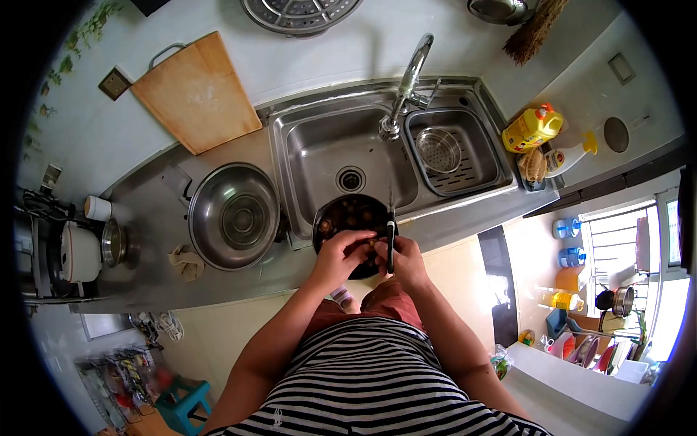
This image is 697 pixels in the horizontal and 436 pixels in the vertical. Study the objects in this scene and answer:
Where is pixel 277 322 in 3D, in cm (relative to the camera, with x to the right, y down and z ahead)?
(-12.8, 17.0, 32.7)

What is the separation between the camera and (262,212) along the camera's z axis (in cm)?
56.1

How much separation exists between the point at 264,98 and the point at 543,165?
37.48 inches

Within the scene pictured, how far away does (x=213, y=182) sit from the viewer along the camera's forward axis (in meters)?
0.52

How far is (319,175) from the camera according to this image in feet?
2.58

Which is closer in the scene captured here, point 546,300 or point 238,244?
point 238,244

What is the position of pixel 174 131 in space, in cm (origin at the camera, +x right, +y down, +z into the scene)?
(-51.7, -25.2, 44.7)

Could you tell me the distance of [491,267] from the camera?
1.34 m

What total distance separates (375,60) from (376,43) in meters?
0.07

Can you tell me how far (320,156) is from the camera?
2.614 ft

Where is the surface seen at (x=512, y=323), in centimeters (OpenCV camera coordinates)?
(123.1, 80.9, 128.9)

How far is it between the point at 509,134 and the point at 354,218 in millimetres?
610

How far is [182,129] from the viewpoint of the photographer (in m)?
0.45

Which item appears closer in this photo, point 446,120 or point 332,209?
point 332,209

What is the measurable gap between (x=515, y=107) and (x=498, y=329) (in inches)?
58.72

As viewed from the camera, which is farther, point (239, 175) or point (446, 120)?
point (446, 120)

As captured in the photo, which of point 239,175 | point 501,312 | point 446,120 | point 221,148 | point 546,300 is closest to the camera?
point 239,175

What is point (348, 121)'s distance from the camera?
70.0 cm

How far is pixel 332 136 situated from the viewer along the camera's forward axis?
80.4 centimetres

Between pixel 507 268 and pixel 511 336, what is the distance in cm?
58.1

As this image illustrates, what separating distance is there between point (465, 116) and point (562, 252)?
1.84 m

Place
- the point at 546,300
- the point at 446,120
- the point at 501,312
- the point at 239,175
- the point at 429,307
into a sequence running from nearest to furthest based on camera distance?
1. the point at 429,307
2. the point at 239,175
3. the point at 446,120
4. the point at 501,312
5. the point at 546,300

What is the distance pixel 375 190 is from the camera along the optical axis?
803 millimetres
